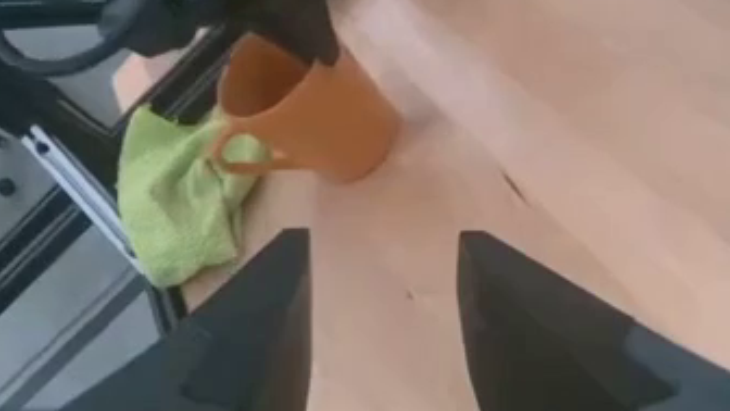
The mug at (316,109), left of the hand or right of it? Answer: left
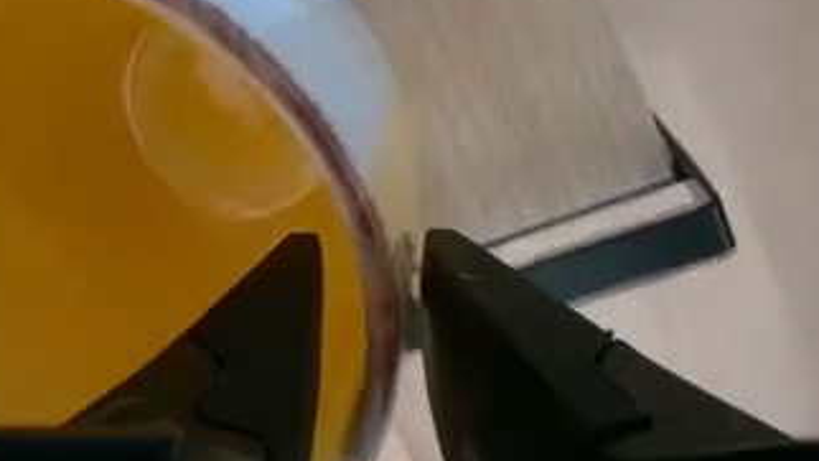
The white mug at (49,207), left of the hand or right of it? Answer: left
